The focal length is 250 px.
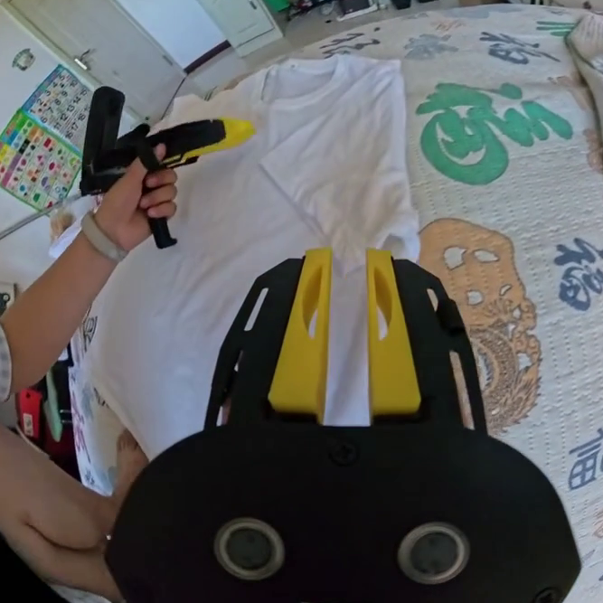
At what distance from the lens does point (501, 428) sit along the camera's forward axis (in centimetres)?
13.6

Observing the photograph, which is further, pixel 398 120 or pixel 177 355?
pixel 177 355

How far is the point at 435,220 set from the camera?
18.3 centimetres

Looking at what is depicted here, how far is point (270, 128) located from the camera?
0.298m

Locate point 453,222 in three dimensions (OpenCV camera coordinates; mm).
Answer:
(124, -62, 176)

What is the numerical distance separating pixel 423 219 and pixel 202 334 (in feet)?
0.830

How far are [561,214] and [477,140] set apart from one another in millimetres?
107

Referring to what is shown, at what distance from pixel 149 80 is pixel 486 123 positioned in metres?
2.759

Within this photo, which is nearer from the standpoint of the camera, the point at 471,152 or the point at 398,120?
the point at 471,152

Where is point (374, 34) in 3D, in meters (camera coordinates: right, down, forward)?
(0.102, -0.441, 0.257)

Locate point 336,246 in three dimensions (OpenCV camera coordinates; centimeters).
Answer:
(3.1, -4.9, 22.0)

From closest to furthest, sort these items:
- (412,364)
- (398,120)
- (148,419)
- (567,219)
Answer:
(412,364), (567,219), (398,120), (148,419)

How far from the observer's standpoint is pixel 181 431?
27.4cm

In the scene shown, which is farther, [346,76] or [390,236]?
[346,76]

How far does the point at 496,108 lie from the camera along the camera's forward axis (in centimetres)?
15.5

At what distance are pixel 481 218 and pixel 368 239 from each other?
0.328 feet

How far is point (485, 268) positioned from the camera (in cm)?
15.9

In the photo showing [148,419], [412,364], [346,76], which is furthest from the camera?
[148,419]

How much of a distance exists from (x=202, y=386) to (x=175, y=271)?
0.153 m

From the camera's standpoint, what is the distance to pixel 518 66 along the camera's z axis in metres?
0.140

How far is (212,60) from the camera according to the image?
5.483 feet

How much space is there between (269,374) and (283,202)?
22.4cm

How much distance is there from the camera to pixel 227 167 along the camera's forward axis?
319 millimetres
